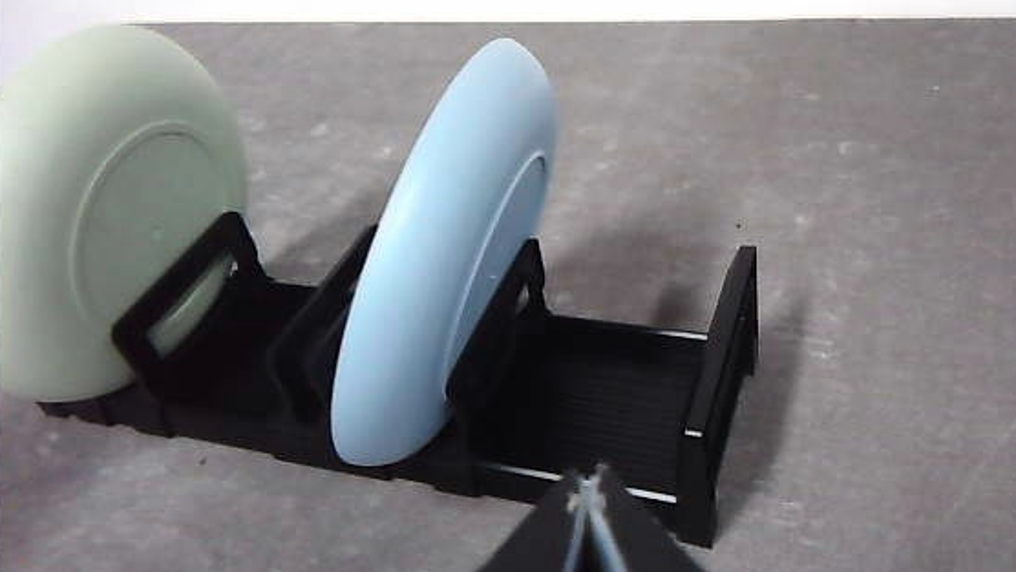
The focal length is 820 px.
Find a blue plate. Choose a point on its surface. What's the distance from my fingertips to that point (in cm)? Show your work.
Where the fingertips would meet: at (587, 491), depth ≈ 13.4 cm
Blue plate: at (466, 201), depth ≈ 29.0 cm
Ahead = object depth - fingertip depth = 29.0 - 13.4 = 15.6 cm
Right of the fingertips ≈ -4.3 cm
Down from the fingertips ≈ -7.2 cm
Straight-line distance = sqrt(ahead^2 + right^2 + down^2) = sqrt(15.6^2 + (-4.3)^2 + (-7.2)^2) = 17.7 cm
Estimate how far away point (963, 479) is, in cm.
37.0
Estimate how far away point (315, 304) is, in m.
0.41
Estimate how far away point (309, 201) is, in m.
0.62
